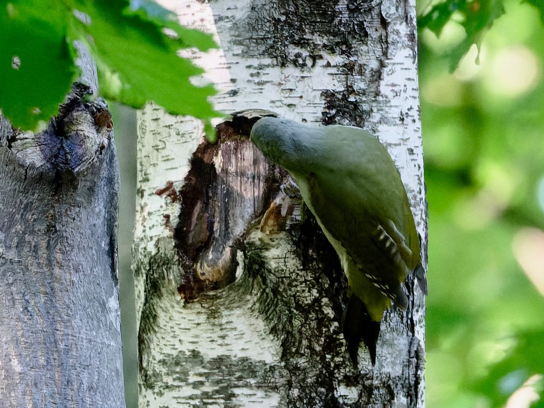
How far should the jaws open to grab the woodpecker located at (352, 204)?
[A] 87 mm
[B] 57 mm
[A]
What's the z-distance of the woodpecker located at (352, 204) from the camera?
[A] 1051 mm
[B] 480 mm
[A]
